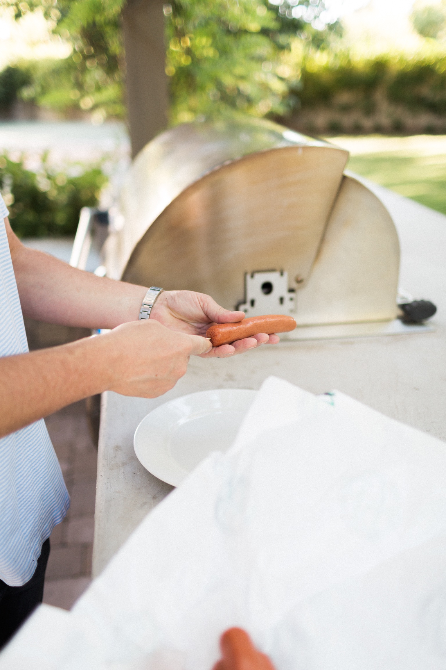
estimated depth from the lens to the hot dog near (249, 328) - 110.0 centimeters.
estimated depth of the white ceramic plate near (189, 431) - 103.4 centimeters.
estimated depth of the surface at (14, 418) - 78.7 centimeters.
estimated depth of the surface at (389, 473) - 77.1 centimeters.
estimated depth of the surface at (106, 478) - 98.5 centimeters.
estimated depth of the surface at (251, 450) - 76.1 centimeters.
